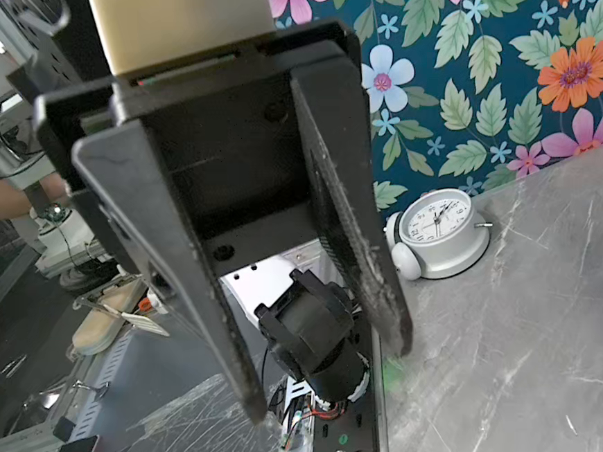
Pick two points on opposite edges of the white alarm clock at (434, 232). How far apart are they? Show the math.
Actual size ~ 11.6 cm
Endpoints: (414, 202), (460, 272)
Size in pixels = sqrt((460 - 414)**2 + (272 - 202)**2) = 84 px
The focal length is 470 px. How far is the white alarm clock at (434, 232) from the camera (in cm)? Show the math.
Distance = focal length * actual size / size in pixels = 470 * 11.6 / 84 = 64.9 cm
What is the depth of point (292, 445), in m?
0.511
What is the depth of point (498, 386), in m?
0.461
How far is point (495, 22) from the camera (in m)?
0.619
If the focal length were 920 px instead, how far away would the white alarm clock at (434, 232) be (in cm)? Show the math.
Distance = focal length * actual size / size in pixels = 920 * 11.6 / 84 = 127.0 cm
